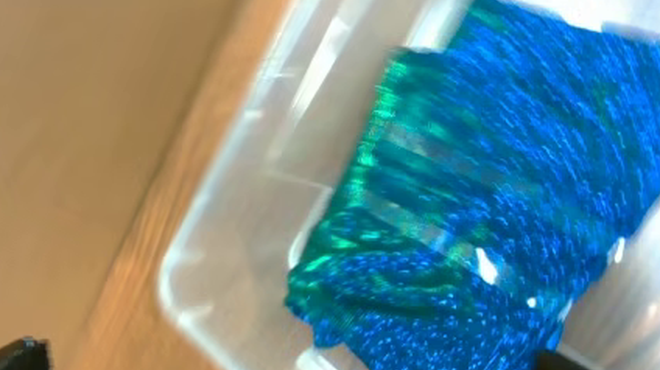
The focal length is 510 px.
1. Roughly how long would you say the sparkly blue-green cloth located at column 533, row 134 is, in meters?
I'd guess 0.232 meters.
